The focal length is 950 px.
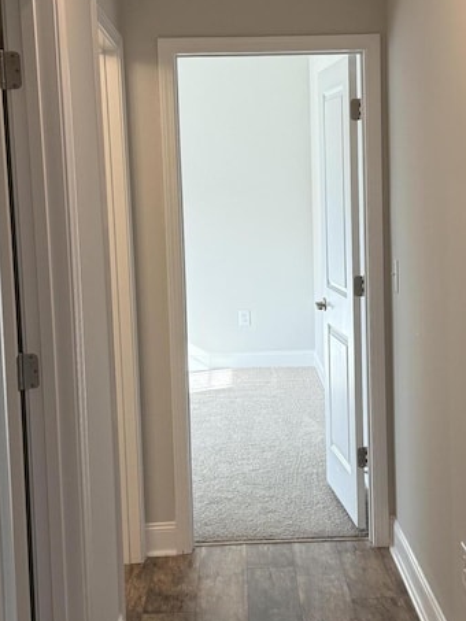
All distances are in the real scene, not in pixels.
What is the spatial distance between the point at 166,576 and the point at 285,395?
3137 mm

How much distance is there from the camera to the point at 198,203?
7791 millimetres

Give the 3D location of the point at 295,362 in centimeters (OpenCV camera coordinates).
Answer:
(52, 43, 784)

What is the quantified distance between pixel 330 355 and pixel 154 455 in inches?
41.4

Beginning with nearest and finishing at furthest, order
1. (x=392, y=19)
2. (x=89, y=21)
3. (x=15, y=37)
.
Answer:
(x=15, y=37), (x=89, y=21), (x=392, y=19)

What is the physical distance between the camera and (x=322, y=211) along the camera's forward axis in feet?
16.0

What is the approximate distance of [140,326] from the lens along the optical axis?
151 inches

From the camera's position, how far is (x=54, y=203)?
89.4 inches

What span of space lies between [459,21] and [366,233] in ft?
4.48

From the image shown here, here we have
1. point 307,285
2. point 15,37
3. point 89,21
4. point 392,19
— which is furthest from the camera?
point 307,285

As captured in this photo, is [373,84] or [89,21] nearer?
[89,21]

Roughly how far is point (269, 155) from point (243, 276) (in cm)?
101

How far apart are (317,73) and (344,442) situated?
1842mm

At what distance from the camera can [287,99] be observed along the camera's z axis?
25.2ft

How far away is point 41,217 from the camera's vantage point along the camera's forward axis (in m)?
2.24

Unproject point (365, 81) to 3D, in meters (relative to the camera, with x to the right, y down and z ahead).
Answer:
(0.52, -0.90, 3.69)

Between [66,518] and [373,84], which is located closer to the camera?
[66,518]

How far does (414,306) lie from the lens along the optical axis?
324 centimetres

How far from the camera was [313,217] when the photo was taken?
770cm

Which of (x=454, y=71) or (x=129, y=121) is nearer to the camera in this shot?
(x=454, y=71)

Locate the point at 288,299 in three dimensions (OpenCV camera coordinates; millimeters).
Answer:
(461, -92, 7827)

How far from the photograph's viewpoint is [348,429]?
411cm

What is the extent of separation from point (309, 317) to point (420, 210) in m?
4.78
